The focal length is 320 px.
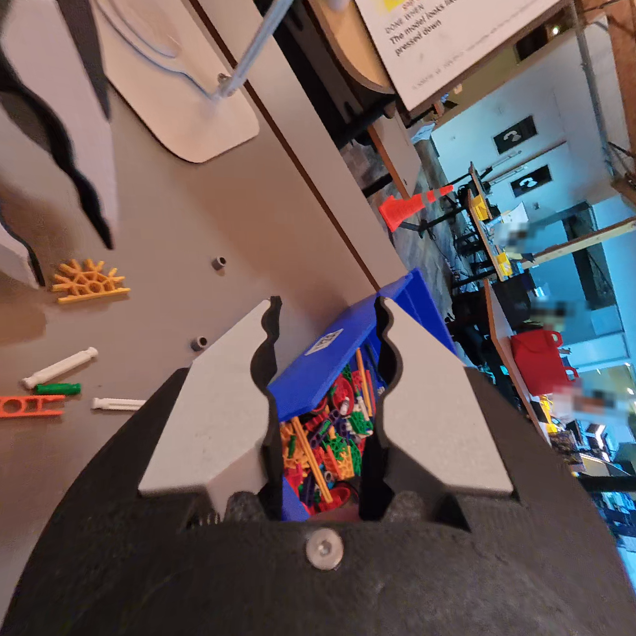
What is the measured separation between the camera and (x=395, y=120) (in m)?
1.868

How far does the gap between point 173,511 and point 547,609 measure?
0.060m

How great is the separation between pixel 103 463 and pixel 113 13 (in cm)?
35.8

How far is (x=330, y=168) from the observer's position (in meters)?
0.523

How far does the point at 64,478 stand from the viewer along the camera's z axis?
159 millimetres

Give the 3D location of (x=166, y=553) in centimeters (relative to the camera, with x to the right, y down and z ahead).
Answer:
(-2.3, 3.6, 4.8)

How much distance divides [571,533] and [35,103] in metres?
0.214

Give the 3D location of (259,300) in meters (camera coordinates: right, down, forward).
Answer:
(-0.054, -0.016, 0.304)

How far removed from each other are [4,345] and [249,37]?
491 mm

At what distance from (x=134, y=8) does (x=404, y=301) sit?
1.234 ft

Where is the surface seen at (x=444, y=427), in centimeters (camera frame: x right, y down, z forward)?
(3.0, 2.6, 7.2)

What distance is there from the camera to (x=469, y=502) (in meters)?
0.057

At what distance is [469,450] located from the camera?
0.067 metres

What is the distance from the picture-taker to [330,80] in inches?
48.54

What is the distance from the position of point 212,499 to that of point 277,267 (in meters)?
0.291

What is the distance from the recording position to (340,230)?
1.582 ft

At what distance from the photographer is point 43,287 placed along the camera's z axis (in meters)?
0.179

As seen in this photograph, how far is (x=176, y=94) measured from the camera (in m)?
0.301
